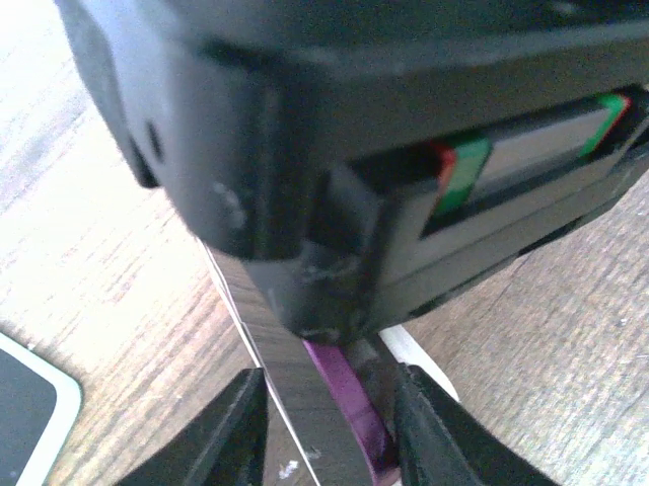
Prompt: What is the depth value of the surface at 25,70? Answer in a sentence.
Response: The range from the camera to the surface at 25,70 is 37.1 centimetres.

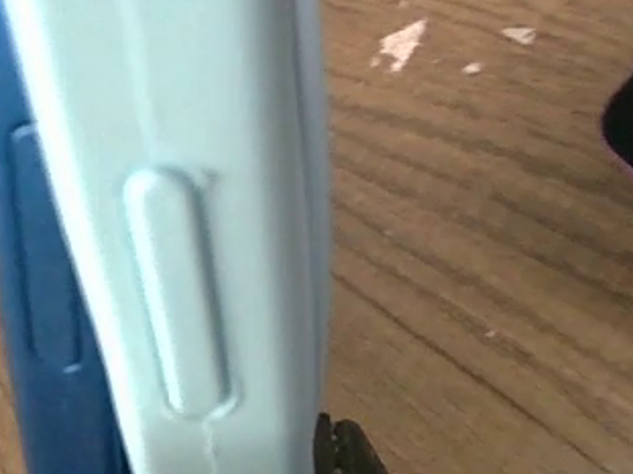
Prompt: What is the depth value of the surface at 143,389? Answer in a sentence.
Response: The range from the camera to the surface at 143,389 is 4.6 centimetres.

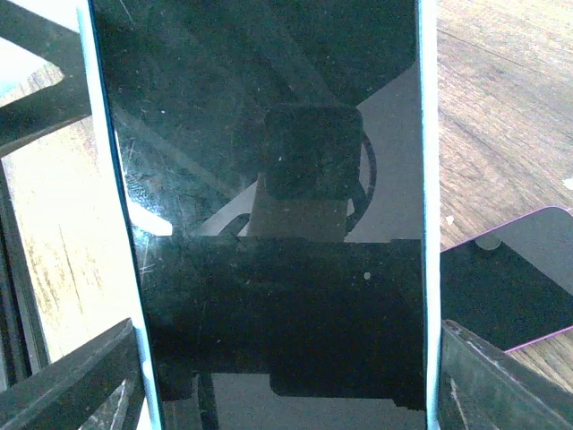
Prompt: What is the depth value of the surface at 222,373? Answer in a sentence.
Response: The range from the camera to the surface at 222,373 is 9.0 centimetres.

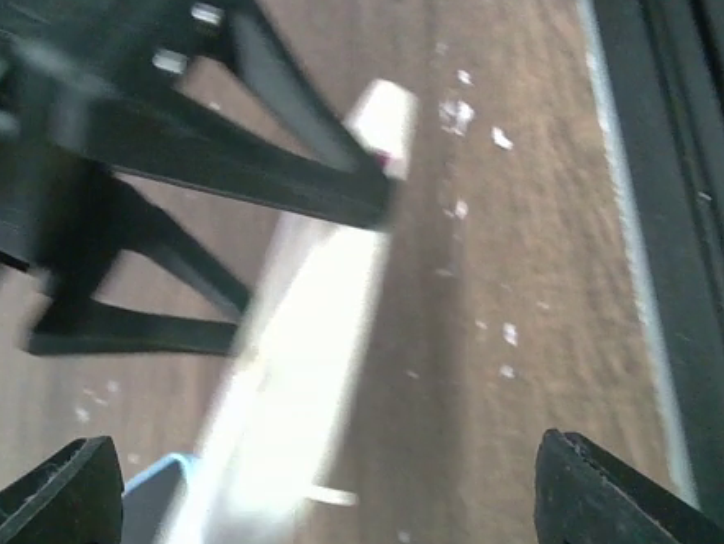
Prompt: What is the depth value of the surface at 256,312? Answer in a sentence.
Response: The range from the camera to the surface at 256,312 is 19.2 centimetres.

